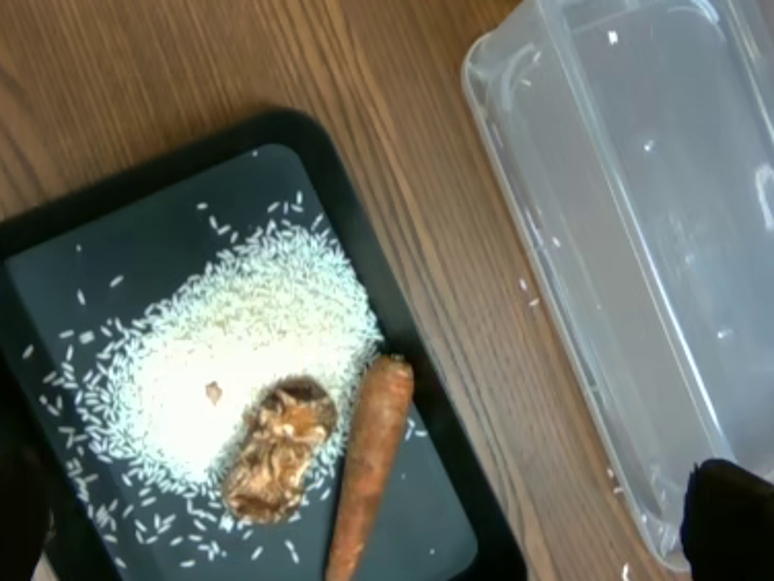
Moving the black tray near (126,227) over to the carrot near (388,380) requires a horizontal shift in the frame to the right.
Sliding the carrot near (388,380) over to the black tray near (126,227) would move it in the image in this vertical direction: up.
